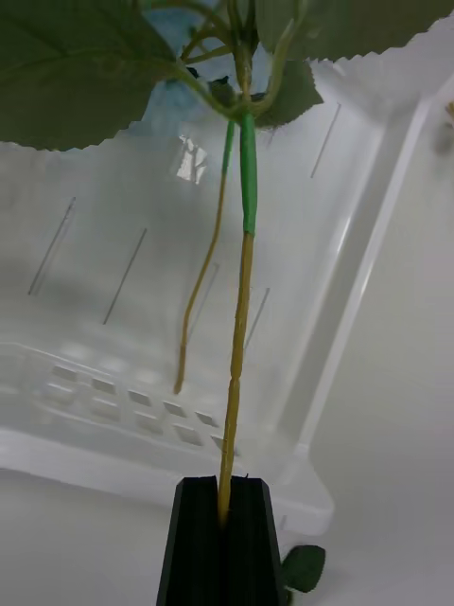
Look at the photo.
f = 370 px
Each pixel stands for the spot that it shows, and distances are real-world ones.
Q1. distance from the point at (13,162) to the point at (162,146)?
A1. I get 9.7cm.

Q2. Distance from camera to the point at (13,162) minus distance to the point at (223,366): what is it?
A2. Depth difference is -6.2cm.

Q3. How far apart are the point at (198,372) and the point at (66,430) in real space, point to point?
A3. About 13.4cm apart.

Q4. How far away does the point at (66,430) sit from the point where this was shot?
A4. It's about 15.6cm away.

